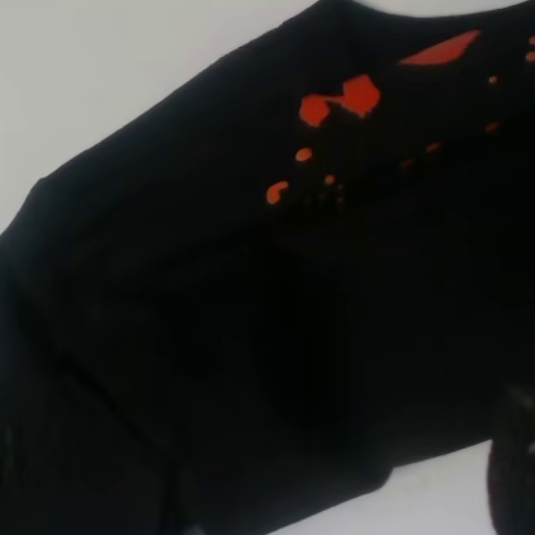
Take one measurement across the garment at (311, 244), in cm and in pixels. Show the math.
Physical size ≈ 16.1 cm
Opposite edges: (236, 51), (398, 464)
Apparent size = √((398 − 236)² + (464 − 51)²) = 444 px
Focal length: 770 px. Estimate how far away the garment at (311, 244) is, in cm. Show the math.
Distance from the camera = focal length × physical size / apparent size = 770 × 16.1 / 444 = 27.9 cm
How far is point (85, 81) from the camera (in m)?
0.30
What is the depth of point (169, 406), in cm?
27.2
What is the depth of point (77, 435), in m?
0.27
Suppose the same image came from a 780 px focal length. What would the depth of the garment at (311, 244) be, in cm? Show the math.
Distance from the camera = focal length × physical size / apparent size = 780 × 16.1 / 444 = 28.3 cm
